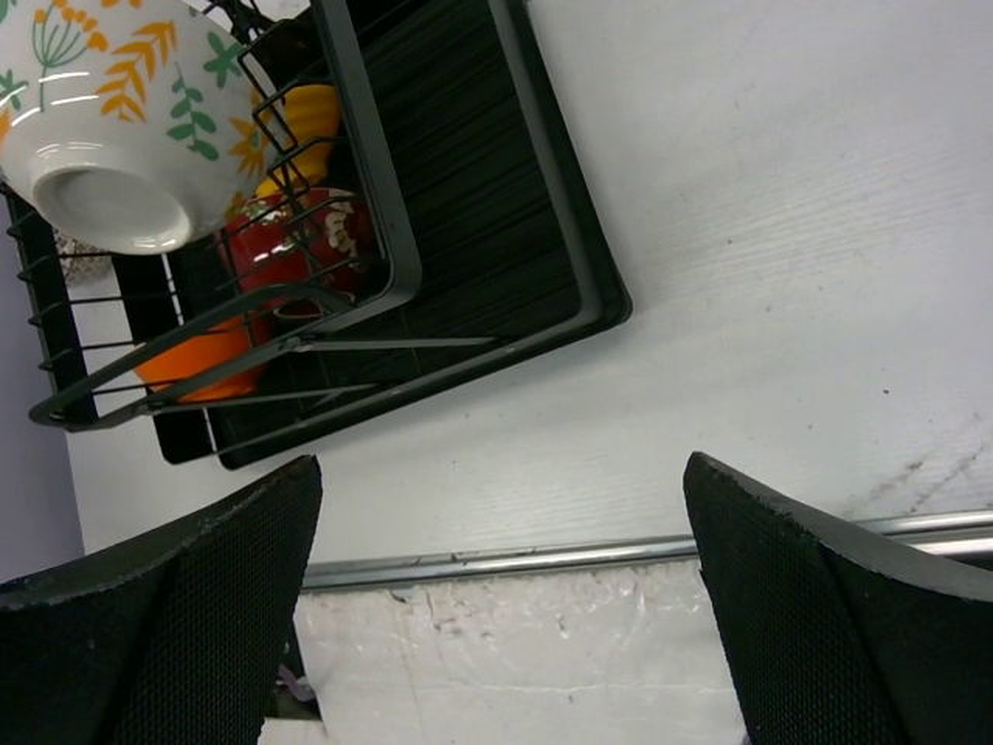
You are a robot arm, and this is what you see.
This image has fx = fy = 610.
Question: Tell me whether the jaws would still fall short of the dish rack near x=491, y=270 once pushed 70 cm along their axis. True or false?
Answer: False

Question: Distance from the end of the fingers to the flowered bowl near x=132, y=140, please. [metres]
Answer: 0.172

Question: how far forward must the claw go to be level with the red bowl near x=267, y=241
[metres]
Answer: 0.244

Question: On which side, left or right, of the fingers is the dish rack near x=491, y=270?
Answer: left

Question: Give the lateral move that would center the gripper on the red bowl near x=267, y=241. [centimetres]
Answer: 15.7 to the left

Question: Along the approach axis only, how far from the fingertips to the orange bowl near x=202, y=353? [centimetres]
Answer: 22.9

